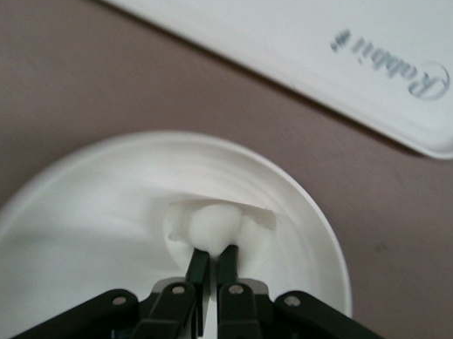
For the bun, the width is 0.026 metres.
